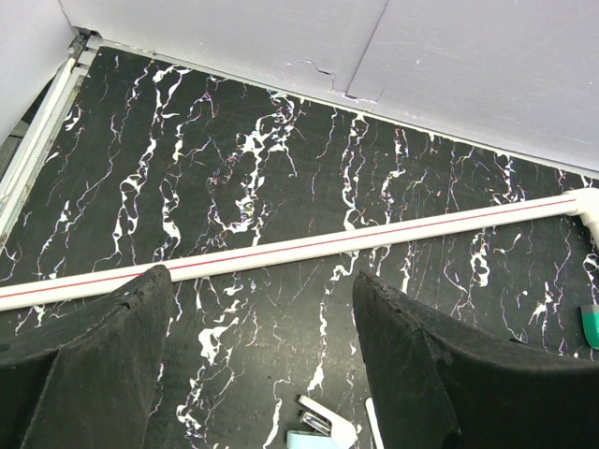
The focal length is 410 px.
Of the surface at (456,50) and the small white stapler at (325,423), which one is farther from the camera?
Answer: the surface at (456,50)
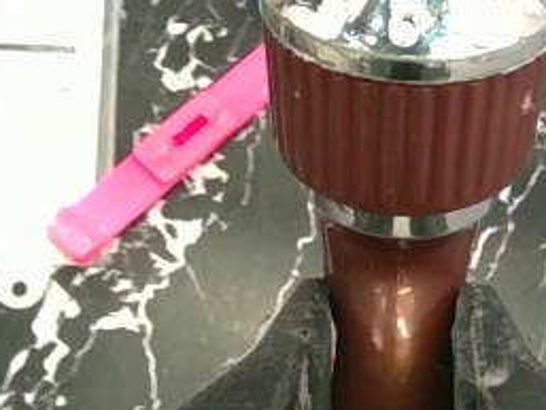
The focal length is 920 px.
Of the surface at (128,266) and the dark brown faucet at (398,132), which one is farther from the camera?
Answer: the surface at (128,266)
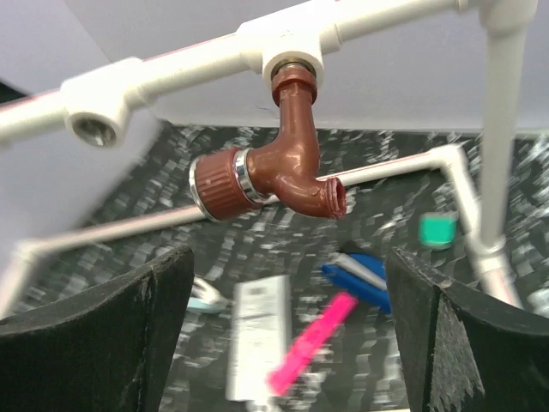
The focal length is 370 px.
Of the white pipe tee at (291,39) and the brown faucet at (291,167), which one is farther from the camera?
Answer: the white pipe tee
